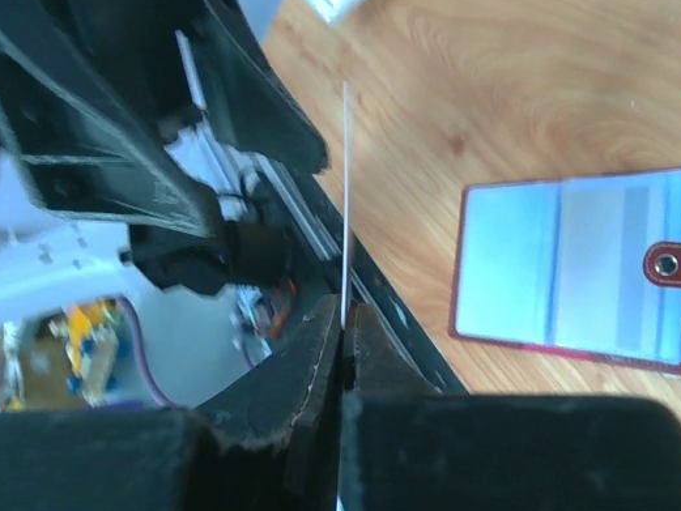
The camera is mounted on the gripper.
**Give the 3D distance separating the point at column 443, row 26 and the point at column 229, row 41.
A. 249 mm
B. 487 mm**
A. 249 mm

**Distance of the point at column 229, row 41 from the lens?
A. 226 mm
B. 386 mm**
A. 226 mm

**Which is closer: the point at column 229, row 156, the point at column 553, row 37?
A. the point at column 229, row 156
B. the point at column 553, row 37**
B. the point at column 553, row 37

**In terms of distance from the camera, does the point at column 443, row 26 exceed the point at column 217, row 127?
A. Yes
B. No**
A. Yes

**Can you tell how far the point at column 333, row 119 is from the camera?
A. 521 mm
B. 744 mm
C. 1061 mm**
A. 521 mm

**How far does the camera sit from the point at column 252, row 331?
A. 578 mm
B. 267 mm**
A. 578 mm

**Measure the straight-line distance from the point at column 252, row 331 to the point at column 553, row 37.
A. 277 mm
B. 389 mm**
B. 389 mm

